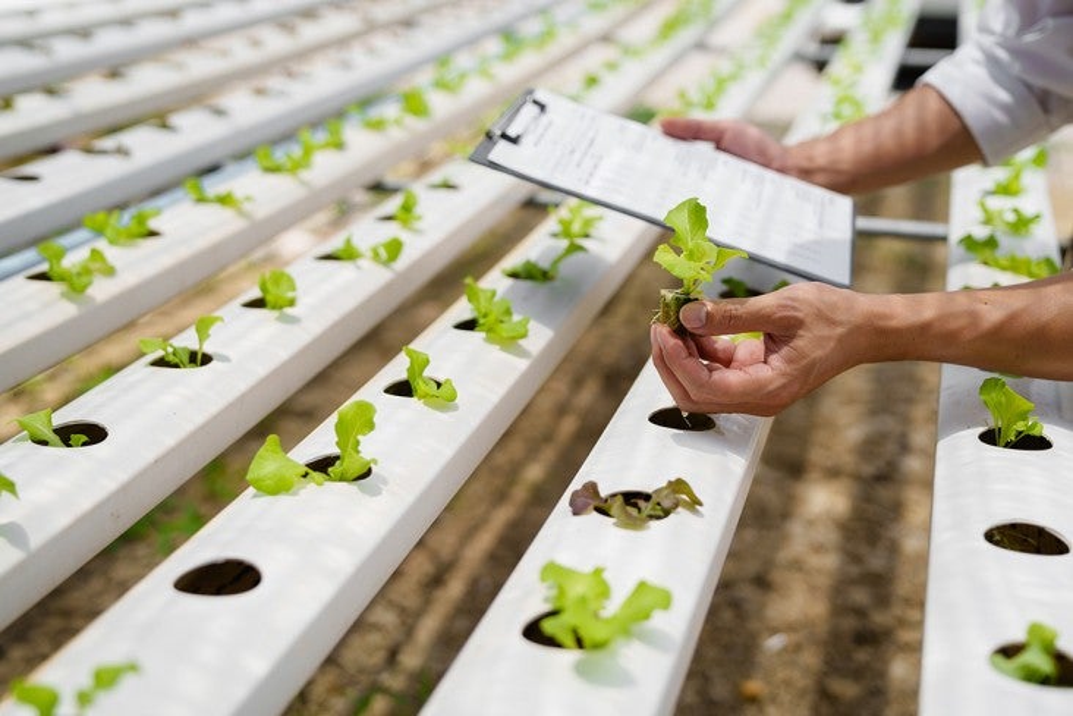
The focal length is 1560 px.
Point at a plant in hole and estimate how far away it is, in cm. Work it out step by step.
Pixel: (590, 608)
Edges: (551, 606), (669, 608)
Apparent size = √((669 − 551)² + (608 − 606)²) = 118 px
Real size ≈ 6.7 cm
Depth = focal length × real size / apparent size = 1560 × 6.7 / 118 = 88.6 cm
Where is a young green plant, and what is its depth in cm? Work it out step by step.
Pixel: (688, 258)
Edges: (673, 329), (699, 203)
Apparent size = √((699 − 673)² + (329 − 203)²) = 129 px
Real size ≈ 8.9 cm
Depth = focal length × real size / apparent size = 1560 × 8.9 / 129 = 107.6 cm
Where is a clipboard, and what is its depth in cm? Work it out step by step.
Pixel: (672, 179)
Edges: (493, 123), (850, 244)
Apparent size = √((850 − 493)² + (244 − 123)²) = 377 px
Real size ≈ 31.4 cm
Depth = focal length × real size / apparent size = 1560 × 31.4 / 377 = 129.9 cm
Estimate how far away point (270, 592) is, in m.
0.934
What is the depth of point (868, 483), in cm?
161.9
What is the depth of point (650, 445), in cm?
109.9
